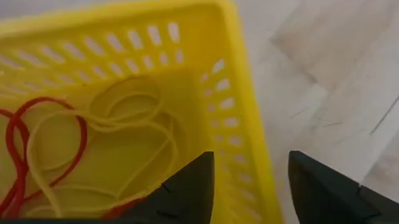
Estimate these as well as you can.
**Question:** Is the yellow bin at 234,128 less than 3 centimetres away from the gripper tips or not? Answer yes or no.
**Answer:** yes

